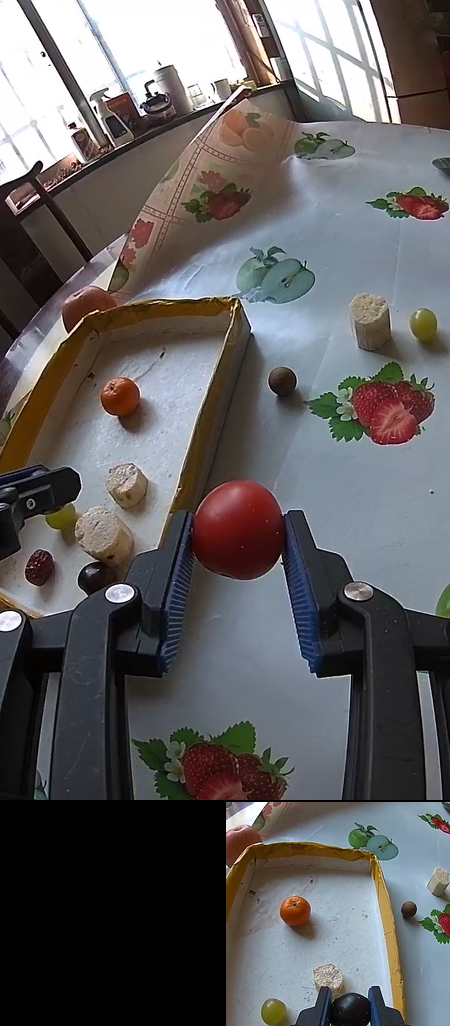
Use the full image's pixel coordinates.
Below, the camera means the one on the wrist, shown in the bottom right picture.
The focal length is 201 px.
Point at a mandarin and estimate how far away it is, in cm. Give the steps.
Location: (295, 910)
Edges: (295, 895), (295, 926)
Span in pixels = 926 - 895 = 31 px
Physical span ~ 3.5 cm
Depth = focal length * physical span / span in pixels = 201 * 3.5 / 31 = 22.7 cm
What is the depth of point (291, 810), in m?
0.323
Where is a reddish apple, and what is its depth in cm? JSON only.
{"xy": [239, 841], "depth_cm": 23.3}
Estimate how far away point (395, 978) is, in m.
0.190
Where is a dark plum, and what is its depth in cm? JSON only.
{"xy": [350, 1012], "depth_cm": 10.3}
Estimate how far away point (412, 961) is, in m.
0.235
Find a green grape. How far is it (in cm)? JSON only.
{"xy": [273, 1011], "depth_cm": 16.6}
